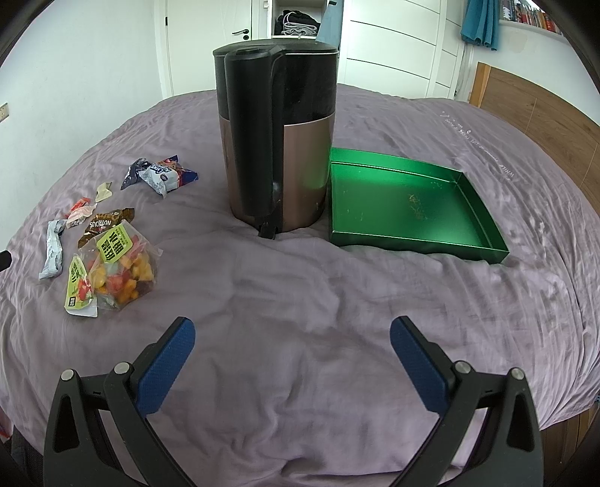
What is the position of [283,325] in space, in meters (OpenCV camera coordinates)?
(-0.008, 0.064, 0.191)

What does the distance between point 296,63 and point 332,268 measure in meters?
0.198

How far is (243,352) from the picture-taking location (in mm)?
170

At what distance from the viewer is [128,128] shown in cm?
62.4

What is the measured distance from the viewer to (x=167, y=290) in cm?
21.0

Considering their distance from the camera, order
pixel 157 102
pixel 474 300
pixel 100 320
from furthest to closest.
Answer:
1. pixel 157 102
2. pixel 474 300
3. pixel 100 320

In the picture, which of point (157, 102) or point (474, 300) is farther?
point (157, 102)

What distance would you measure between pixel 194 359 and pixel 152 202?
0.840 ft

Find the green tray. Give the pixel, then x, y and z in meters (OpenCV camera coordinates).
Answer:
[413, 240], at (0.146, -0.013, 0.256)

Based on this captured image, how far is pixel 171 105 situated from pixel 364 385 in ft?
3.676

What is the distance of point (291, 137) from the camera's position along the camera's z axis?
0.203m

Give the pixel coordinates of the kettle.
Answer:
(277,142)

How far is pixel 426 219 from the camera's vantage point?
321 millimetres

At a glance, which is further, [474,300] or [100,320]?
[474,300]

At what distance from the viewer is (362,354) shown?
172mm

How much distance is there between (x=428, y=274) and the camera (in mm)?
234

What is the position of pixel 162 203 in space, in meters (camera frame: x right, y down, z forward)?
(-0.194, -0.070, 0.300)

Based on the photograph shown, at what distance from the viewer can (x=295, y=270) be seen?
0.233m

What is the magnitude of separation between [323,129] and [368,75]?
1464mm
